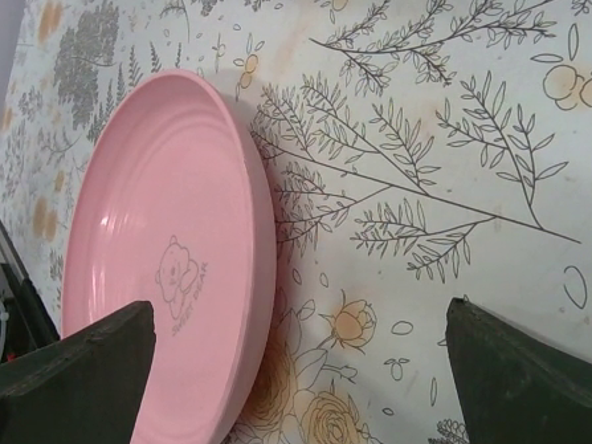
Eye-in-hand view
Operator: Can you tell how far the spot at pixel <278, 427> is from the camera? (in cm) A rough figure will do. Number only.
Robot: 20
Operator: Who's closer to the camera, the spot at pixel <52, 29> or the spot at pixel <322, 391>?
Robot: spot at pixel <322, 391>
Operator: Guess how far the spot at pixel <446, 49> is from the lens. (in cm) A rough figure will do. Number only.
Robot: 17
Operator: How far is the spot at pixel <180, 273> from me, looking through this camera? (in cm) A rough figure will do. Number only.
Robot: 27
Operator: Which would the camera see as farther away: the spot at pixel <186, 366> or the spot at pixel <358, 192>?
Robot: spot at pixel <186, 366>
